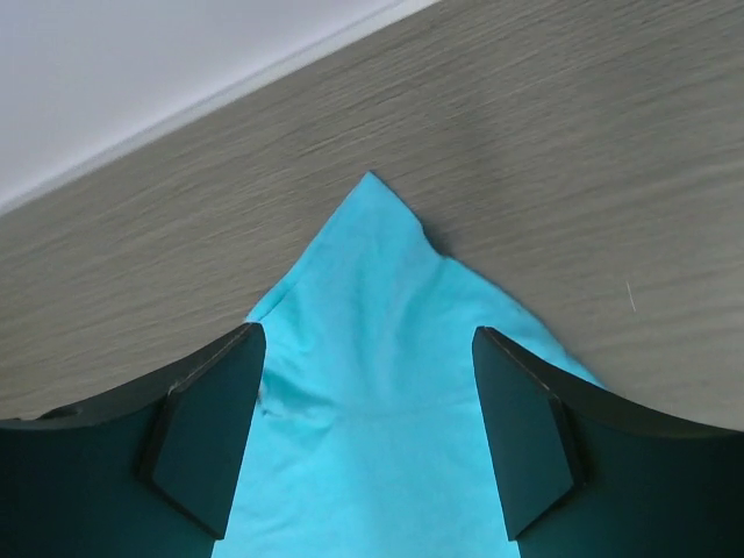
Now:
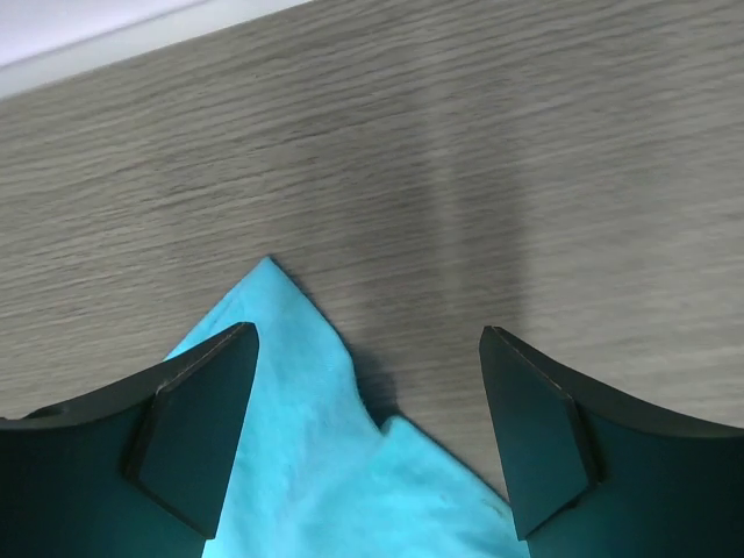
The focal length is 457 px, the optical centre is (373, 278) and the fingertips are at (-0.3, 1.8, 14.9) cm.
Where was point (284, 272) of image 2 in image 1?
[380, 180]
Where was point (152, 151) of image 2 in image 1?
[302, 122]
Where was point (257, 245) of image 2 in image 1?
[363, 166]
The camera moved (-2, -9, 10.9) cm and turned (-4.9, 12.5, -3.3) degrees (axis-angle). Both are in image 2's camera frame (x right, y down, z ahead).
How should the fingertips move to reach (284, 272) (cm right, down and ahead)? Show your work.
Match in image 1: (380, 180)
Lens distortion: small
Without the rotation = (380, 180) rotated by (4.9, -12.5, 3.3) degrees = (285, 133)
Disparity in y = 133 − 272 = -139 px
Pixels from centre = 133 − 278 = -145 px
Depth = (focal length × move down − pixels from centre × move ahead) / disparity = (457 × (-9) − (-145) × 10.9) / (-139) = (-4113 − (-1580.5)) / (-139) = -2532.5 / (-139) = 18.2 cm
Right of the camera = (x − centre x) × depth / focal length = (284 − 373) × 18.2 / 457 = -3.5 cm
Down from the camera = (y − centre y) × depth / focal length = (272 − 278) × 18.2 / 457 = -0.2 cm
Offset = (right, down, depth) − fingertips = (-3.5, -0.2, 18.2) − (-0.3, 1.8, 14.9) = (-3.2, -2.0, 3.3) cm
Would the fingertips close on that exact spot? no
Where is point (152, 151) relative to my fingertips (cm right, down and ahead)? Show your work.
Match in image 1: (302, 122)
Lens distortion: small
Without the rotation = (302, 122) rotated by (4.9, -12.5, 3.3) degrees = (201, 59)
Disparity in y = 59 − 151 = -92 px
Pixels from centre = 59 − 278 = -219 px
Depth = (focal length × move down − pixels from centre × move ahead) / disparity = (457 × (-9) − (-219) × 10.9) / (-92) = (-4113 − (-2387.1)) / (-92) = -1725.9 / (-92) = 18.8 cm
Right of the camera = (x − centre x) × depth / focal length = (152 − 373) × 18.8 / 457 = -9.1 cm
Down from the camera = (y − centre y) × depth / focal length = (151 − 278) × 18.8 / 457 = -5.2 cm
Offset = (right, down, depth) − fingertips = (-9.1, -5.2, 18.8) − (-0.3, 1.8, 14.9) = (-8.8, -7.0, 3.9) cm
Would the fingertips close on that exact spot? no
